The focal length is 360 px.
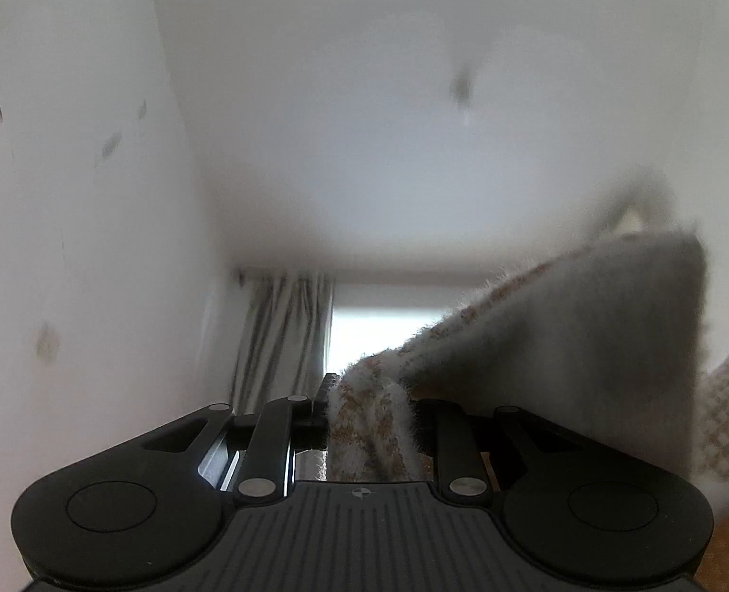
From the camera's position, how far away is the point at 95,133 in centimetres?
88.5

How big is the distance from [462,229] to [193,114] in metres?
1.626

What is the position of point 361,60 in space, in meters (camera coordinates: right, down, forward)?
(-0.017, -1.014, 1.289)

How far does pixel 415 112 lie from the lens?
4.850 feet

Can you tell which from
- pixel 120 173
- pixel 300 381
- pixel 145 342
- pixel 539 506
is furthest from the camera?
pixel 300 381

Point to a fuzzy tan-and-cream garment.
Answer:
(567, 349)

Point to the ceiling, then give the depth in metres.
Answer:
(409, 130), 1.560 metres

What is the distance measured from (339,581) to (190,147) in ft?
6.527

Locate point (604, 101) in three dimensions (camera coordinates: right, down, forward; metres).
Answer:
(1.172, -0.970, 1.259)

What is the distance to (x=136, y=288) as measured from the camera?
4.046ft

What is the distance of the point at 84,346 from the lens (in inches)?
35.71

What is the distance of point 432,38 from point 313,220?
47.59 inches

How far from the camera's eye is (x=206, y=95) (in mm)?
1401

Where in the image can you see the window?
[381, 326]

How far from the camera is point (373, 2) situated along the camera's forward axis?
1.068 m

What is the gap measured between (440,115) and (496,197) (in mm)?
590

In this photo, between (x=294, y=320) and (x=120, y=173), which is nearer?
(x=120, y=173)

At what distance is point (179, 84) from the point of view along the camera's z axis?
133.4cm

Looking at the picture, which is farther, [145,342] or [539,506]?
[145,342]

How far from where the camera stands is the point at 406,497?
6.4cm
